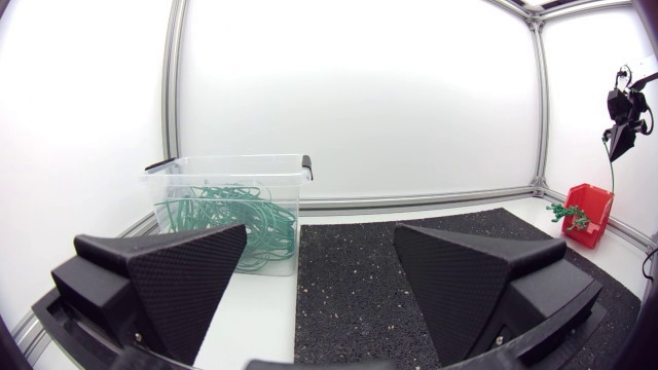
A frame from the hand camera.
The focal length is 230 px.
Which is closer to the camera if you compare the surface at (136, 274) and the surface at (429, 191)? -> the surface at (136, 274)
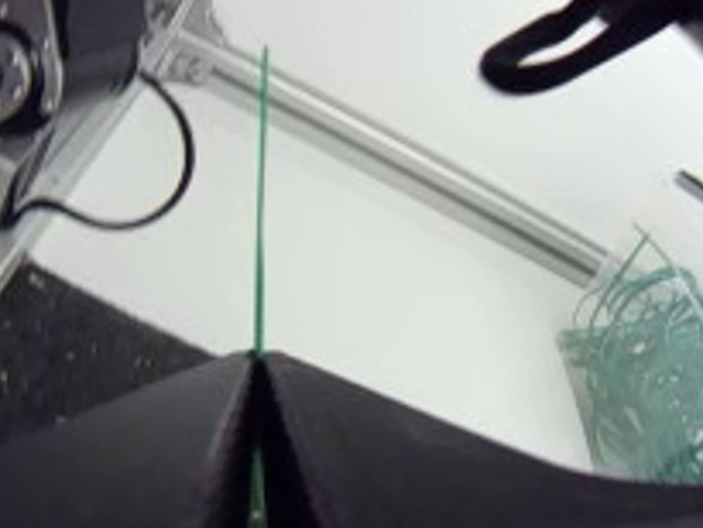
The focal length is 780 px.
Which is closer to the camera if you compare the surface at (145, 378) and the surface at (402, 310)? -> the surface at (145, 378)
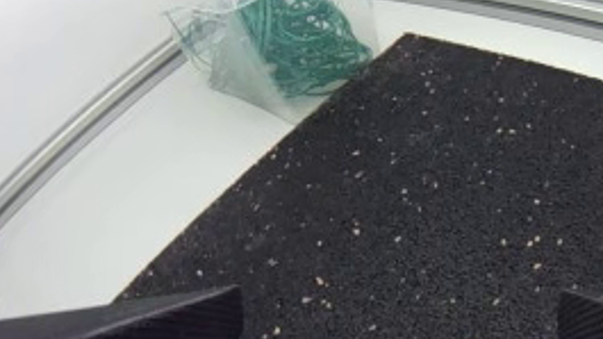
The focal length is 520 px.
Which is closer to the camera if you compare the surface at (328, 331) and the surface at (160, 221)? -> the surface at (328, 331)
